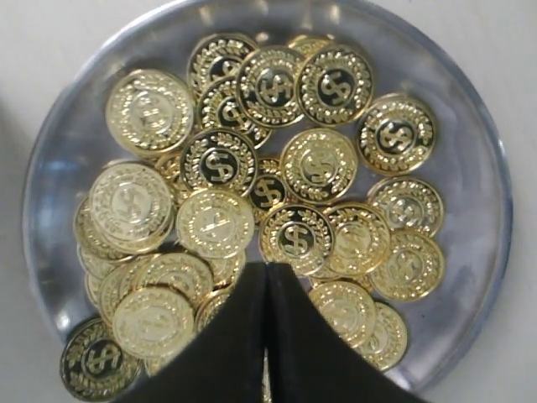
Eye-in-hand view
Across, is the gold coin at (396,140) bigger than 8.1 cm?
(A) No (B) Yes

(A) No

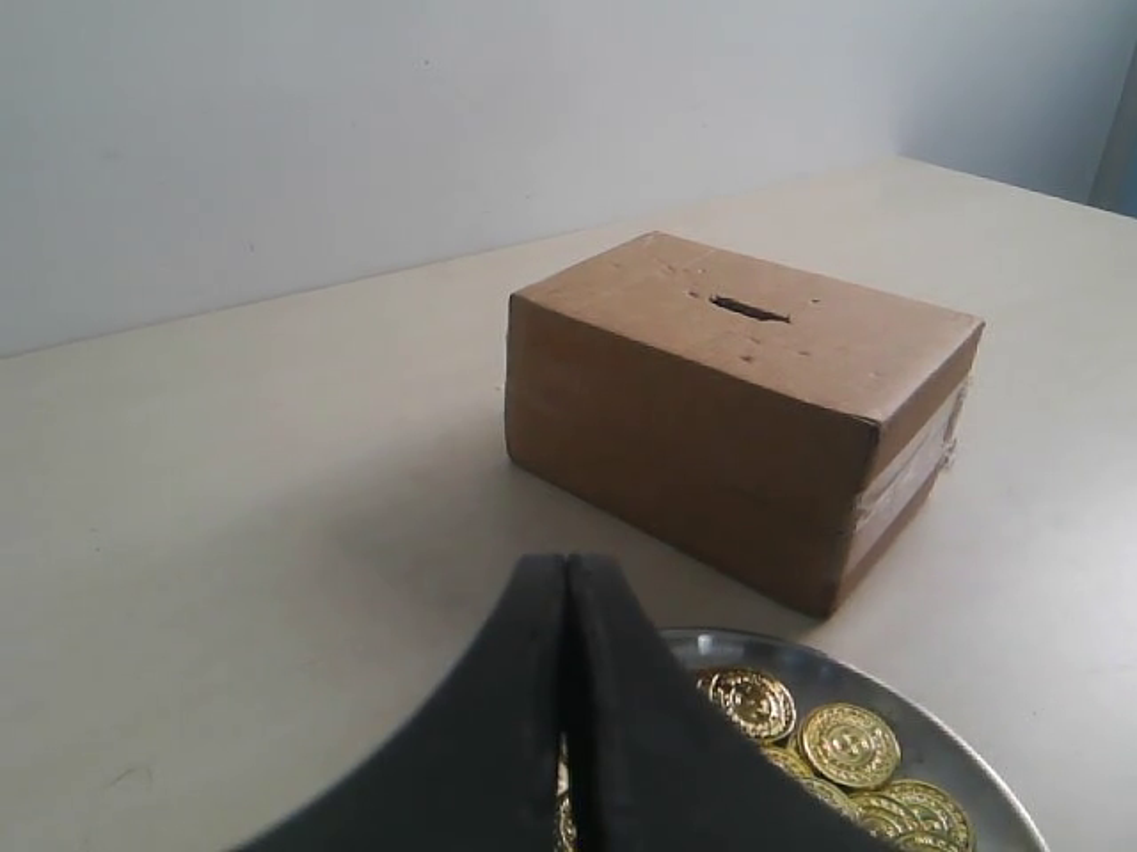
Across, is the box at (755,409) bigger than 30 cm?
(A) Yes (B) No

(B) No

